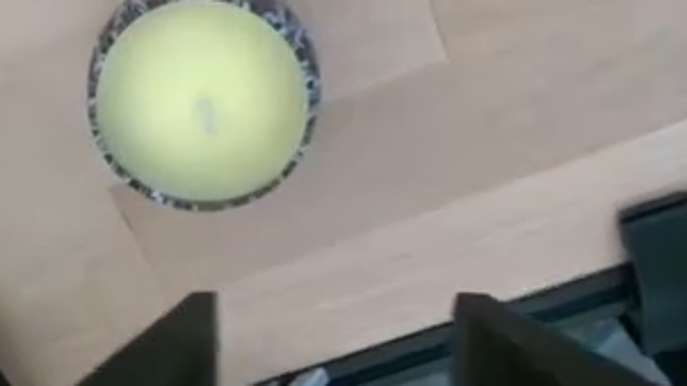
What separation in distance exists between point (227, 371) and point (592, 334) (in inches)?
5.18

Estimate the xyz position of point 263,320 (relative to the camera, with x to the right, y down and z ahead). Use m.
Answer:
(-0.029, 0.045, 0.262)

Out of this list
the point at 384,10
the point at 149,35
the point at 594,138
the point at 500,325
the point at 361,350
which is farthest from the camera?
the point at 361,350

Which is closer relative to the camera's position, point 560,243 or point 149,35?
point 149,35

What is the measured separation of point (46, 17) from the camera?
20.8cm

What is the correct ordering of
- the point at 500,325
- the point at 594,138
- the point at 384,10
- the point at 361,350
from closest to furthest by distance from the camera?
1. the point at 500,325
2. the point at 384,10
3. the point at 594,138
4. the point at 361,350

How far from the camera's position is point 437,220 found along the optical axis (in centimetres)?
25.0

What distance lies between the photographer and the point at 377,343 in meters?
0.27

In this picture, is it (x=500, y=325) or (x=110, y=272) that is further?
(x=110, y=272)

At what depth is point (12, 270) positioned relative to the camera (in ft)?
0.80

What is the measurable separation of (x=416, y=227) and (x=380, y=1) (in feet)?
0.25

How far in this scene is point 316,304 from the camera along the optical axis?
0.26 meters

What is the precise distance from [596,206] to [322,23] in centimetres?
11.0

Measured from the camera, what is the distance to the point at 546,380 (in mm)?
78

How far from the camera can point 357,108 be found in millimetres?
230

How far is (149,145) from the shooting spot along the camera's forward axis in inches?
7.37

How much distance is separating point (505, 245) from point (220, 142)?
11.4 centimetres

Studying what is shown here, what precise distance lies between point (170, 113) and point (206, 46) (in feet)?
0.06

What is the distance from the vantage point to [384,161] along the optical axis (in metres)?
0.24

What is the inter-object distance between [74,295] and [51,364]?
0.106ft

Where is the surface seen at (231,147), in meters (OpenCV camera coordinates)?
(-0.029, -0.012, 0.189)

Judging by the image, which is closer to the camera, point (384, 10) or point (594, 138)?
point (384, 10)

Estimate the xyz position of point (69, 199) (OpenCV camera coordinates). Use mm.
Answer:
(-90, 2, 234)
